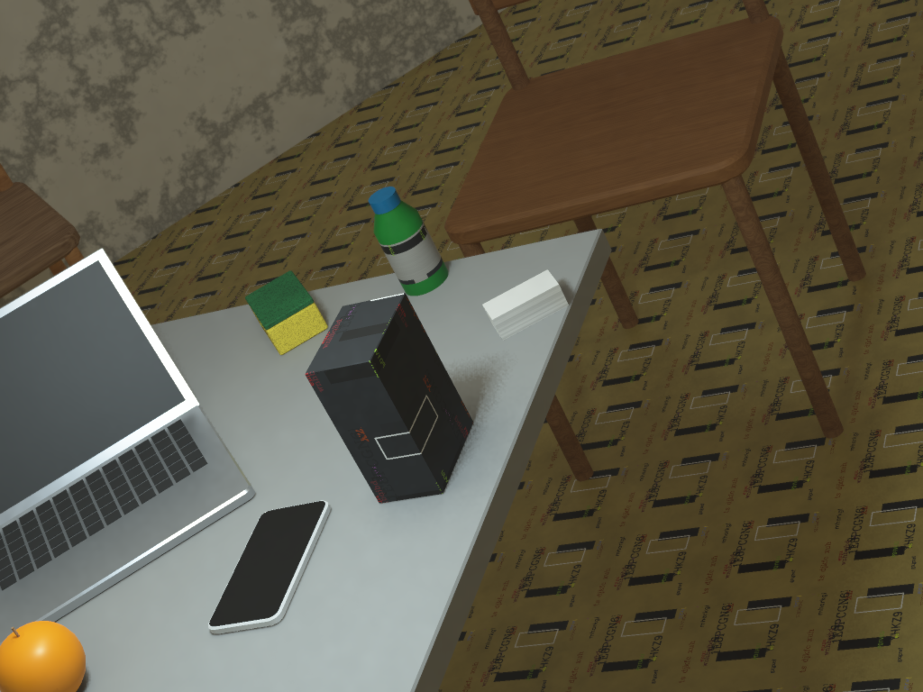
(1) Guess how far the phone at 269,568 is from the lens.
Solution: 1.59 m
(2) Is it the case that the box at 390,398 lies farther from the camera than the sponge at 287,313?
Solution: nope
(3) Tell me if the surface at 220,421 is nearer to the camera than 3 m.
Solution: yep
(4) Going by depth from the camera, is the surface at 763,557 the nearer one relative to the bottle at 406,243?
Solution: nope
(5) Which has the larger distance to the camera, the surface at 75,426 or the surface at 0,302?
Solution: the surface at 0,302
(6) From the box at 390,398, how far is the bottle at 406,243?
Solution: 0.36 m
(7) Depth reading at the surface at 323,360?
Solution: 1.55 m
(8) Any idea how far the surface at 0,302 is from the phone at 269,568?
Solution: 2.64 m
